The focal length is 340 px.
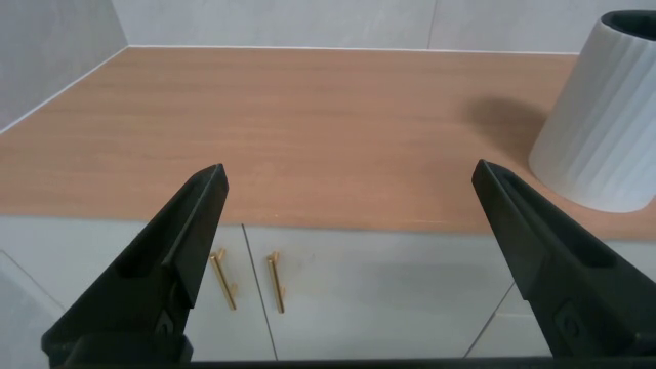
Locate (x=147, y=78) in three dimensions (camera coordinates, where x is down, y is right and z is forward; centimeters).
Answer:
(-23.4, -38.6, 71.6)

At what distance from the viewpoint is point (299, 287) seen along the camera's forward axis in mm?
537

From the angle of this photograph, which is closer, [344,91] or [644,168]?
[644,168]

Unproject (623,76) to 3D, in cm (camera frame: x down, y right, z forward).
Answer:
(-11.3, 30.2, 33.6)

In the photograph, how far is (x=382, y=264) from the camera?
1.554 ft

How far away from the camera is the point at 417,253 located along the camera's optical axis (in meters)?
0.448

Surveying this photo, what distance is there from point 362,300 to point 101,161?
1.513ft

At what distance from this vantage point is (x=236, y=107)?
2.029 ft

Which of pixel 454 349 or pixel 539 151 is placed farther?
pixel 454 349

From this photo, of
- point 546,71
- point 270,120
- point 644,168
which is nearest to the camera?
point 644,168

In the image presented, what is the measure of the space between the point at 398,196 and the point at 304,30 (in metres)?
0.583

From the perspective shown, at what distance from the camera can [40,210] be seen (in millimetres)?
426

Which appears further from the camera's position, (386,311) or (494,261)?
(386,311)

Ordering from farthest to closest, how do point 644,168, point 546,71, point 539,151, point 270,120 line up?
point 546,71
point 270,120
point 539,151
point 644,168

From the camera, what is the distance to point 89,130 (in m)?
0.559

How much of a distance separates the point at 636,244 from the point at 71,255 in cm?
79.2

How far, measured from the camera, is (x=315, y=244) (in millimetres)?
442

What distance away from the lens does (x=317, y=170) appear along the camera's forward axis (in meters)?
0.479

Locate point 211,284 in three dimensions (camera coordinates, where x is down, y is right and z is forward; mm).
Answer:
(158, -187, 542)

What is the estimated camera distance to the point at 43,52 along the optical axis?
0.630m

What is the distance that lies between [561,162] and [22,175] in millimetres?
731

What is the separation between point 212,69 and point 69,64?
0.933 feet

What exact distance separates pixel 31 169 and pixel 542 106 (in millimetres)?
865
